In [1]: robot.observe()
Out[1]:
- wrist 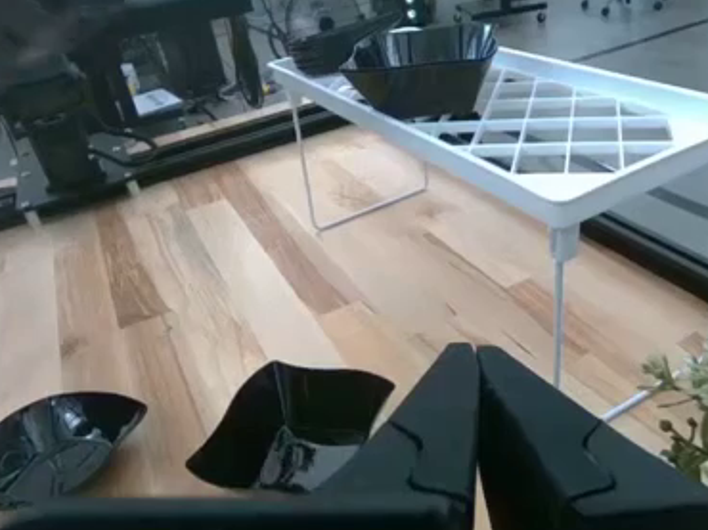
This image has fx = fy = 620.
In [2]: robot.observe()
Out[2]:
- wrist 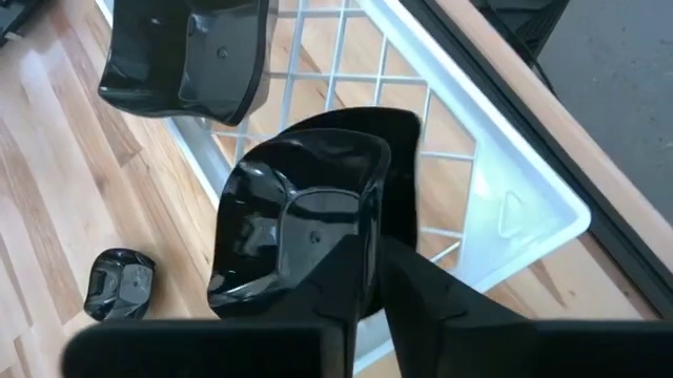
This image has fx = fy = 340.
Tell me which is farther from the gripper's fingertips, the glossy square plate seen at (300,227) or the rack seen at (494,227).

rack

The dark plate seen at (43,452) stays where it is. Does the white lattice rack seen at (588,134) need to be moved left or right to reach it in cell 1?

left

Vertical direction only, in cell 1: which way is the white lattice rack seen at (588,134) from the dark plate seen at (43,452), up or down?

up

